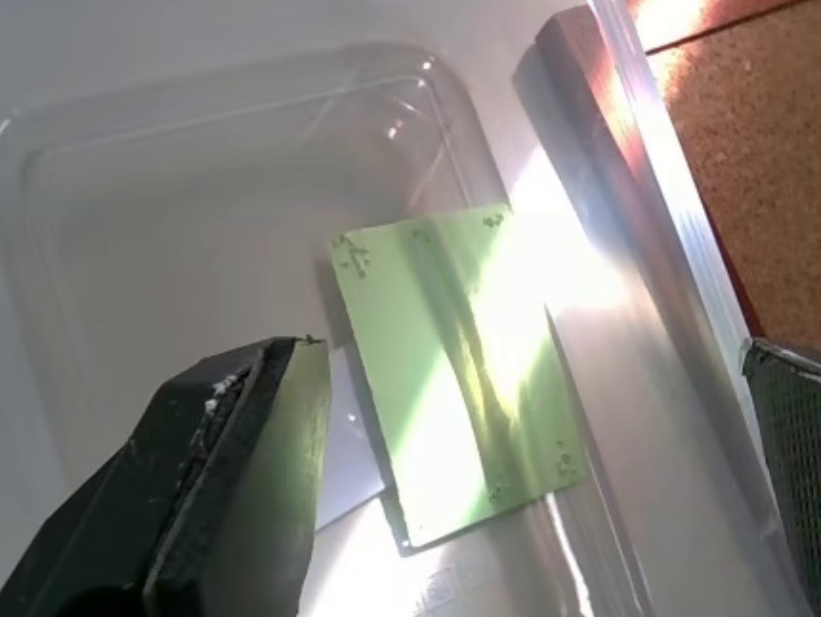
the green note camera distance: 18.6 centimeters
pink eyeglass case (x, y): not in the image
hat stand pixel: no hat stand visible
